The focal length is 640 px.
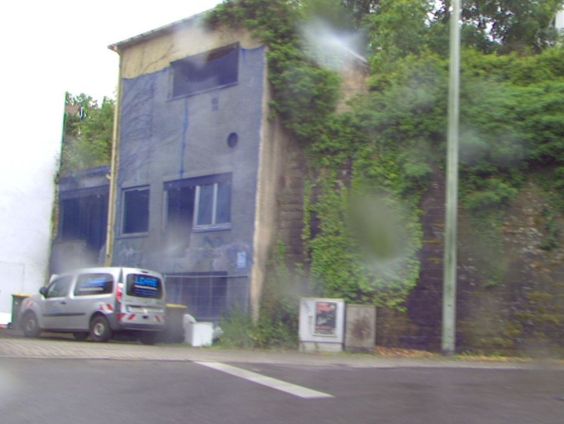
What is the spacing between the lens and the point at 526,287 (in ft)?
54.8

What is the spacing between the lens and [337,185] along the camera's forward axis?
18.8 meters

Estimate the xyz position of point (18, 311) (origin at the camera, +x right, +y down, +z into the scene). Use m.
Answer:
(-7.88, 2.91, 19.50)

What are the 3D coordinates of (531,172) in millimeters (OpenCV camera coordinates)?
(7065, -1075, 17922)

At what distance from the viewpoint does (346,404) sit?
7848 mm

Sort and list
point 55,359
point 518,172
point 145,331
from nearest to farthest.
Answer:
point 55,359
point 145,331
point 518,172

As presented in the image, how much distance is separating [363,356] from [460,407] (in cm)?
761

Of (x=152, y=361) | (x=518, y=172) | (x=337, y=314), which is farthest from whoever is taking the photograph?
(x=518, y=172)

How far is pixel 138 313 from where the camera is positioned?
603 inches

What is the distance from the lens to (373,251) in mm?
17868

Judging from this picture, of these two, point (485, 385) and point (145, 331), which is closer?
point (485, 385)

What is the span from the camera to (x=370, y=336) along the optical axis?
53.7ft

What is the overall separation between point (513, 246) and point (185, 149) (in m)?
10.2

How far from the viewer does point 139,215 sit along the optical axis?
28.7m

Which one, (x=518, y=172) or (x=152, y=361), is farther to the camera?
(x=518, y=172)

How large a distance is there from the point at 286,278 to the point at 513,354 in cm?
644

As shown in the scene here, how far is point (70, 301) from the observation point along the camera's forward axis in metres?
16.0

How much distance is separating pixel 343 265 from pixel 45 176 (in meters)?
12.4

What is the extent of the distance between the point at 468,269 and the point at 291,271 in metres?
4.90

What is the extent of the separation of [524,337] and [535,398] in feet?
26.4

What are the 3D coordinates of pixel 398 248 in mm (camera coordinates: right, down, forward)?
(3261, 977, 17787)

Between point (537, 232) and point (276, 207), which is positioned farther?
point (276, 207)

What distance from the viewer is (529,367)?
14320 millimetres
